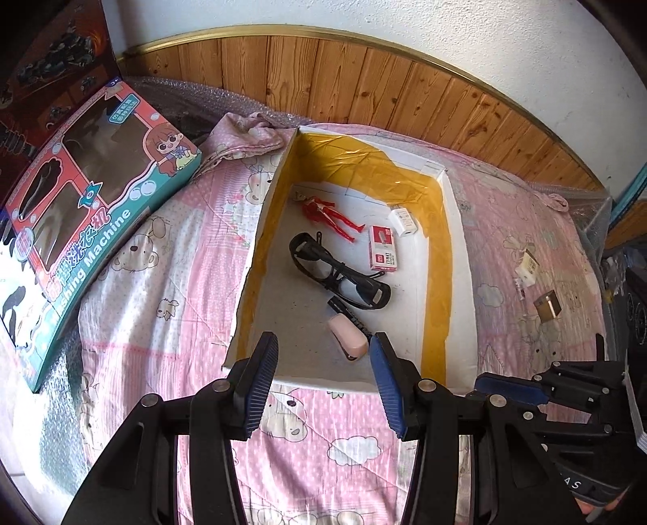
depth of the spot at (204, 308)
In m, please. Digits only.
0.296
Roughly how far is the pink quilt at (141, 323) from the wooden headboard at (404, 93) in the actual scene, in m? Digits only.
0.620
Compute the depth of the pink quilt at (141, 323) in camera coordinates. In m, please. Digits only.
0.257
What's the camera's distance to the wooden headboard at (404, 93), in m? Digits only.
0.402
Based on this photo, what's the distance between the spot at (197, 362) and the spot at (508, 309), in m? Digits only.
0.519
